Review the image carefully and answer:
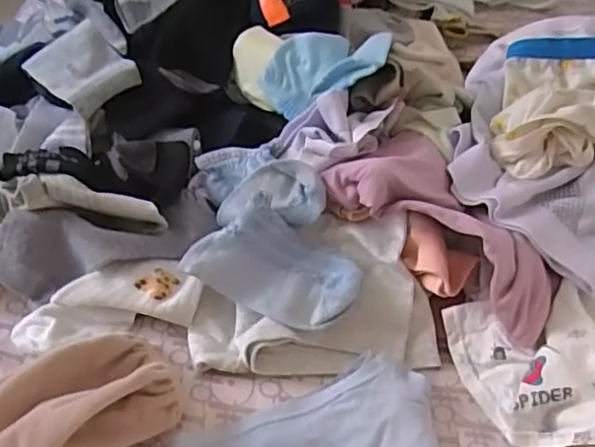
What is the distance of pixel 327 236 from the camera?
1.608 feet

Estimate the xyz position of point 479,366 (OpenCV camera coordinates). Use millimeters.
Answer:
(136, 107, 452)

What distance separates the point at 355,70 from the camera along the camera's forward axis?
0.516m

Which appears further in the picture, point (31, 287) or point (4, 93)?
point (4, 93)

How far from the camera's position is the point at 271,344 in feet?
1.460

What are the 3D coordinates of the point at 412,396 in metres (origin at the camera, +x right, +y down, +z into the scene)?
(0.080, 0.120, 0.424)

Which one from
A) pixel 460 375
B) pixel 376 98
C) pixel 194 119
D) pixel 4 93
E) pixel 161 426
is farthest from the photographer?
pixel 4 93

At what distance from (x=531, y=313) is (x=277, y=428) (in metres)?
0.196

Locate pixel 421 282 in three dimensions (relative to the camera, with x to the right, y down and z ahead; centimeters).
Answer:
(9.6, 4.5, 47.1)

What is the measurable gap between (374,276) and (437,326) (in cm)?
6.1

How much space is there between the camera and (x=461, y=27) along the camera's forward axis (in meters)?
0.790

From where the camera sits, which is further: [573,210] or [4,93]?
[4,93]

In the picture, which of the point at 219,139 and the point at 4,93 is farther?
the point at 4,93

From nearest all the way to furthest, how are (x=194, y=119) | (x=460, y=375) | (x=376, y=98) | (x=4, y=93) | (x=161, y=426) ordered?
(x=161, y=426)
(x=460, y=375)
(x=376, y=98)
(x=194, y=119)
(x=4, y=93)

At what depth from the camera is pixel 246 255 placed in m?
0.466

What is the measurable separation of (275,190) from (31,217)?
0.634ft

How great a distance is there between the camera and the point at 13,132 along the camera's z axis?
1.957 feet

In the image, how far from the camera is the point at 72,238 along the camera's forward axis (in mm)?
481

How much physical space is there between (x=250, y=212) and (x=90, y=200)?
0.422ft

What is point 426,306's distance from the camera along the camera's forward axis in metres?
0.470

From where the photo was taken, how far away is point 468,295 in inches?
18.86

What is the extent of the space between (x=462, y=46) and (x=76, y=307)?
0.561 meters

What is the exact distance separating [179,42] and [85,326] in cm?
30.4
